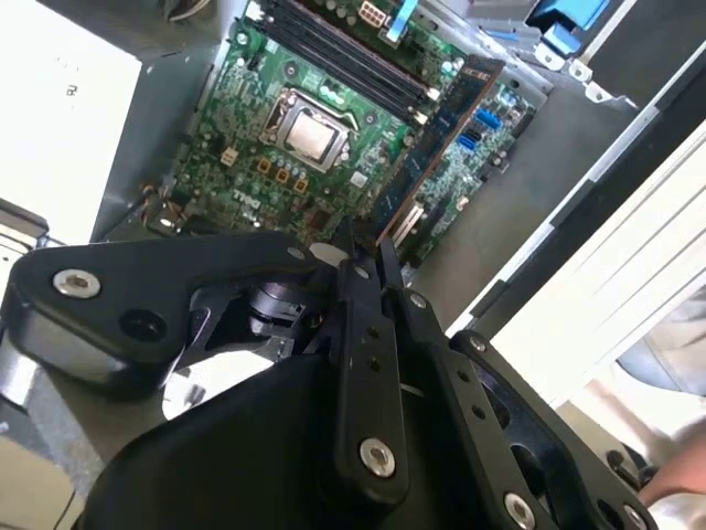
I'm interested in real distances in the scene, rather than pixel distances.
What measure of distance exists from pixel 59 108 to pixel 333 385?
0.244 meters

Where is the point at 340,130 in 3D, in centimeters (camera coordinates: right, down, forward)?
(-1.0, -11.4, 37.5)

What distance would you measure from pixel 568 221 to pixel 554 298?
26.4 centimetres

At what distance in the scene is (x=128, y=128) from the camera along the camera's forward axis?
246 millimetres

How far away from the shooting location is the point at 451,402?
0.081 meters

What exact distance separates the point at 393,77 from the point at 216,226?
0.624 feet

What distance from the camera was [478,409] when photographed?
0.082 metres

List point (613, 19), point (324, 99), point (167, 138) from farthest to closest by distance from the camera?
point (324, 99) > point (167, 138) > point (613, 19)

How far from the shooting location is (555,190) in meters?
0.285

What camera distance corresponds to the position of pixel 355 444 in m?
0.063

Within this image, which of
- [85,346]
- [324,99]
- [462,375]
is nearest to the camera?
[85,346]

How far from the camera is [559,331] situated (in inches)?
20.31

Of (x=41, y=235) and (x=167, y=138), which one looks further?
(x=167, y=138)

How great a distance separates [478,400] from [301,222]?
13.89 inches

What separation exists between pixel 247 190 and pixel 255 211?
0.070 feet

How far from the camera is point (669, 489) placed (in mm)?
738

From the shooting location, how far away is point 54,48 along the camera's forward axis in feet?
0.715

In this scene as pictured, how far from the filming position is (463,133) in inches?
14.63

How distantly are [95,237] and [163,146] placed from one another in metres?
0.100

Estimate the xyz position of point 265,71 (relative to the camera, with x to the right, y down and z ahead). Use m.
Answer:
(-0.071, -0.157, 0.355)

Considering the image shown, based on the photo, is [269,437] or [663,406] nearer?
[269,437]

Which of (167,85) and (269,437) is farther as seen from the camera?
(167,85)

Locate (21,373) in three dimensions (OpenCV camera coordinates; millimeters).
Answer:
(-51, 17, 67)
